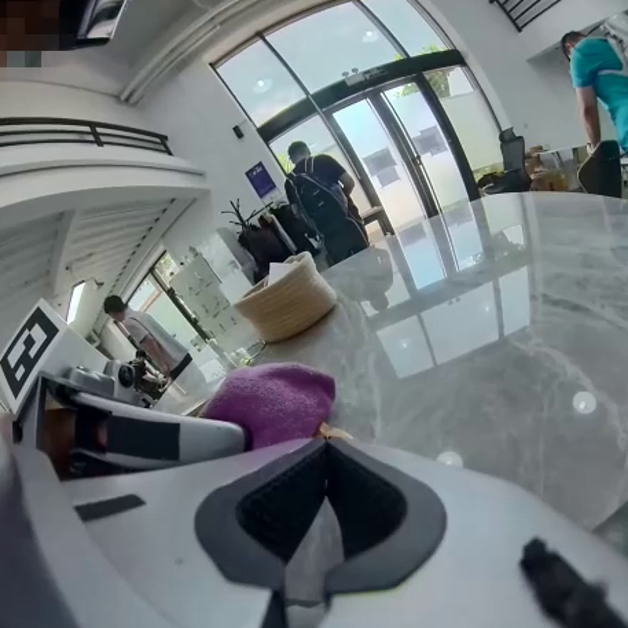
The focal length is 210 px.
What's the grasp width for the woven basket @ (290, 305)? Say it as you would aloud. -> eight centimetres
Report the depth value at the purple cloth @ (278, 401). Say it as you would aloud. -> twelve centimetres
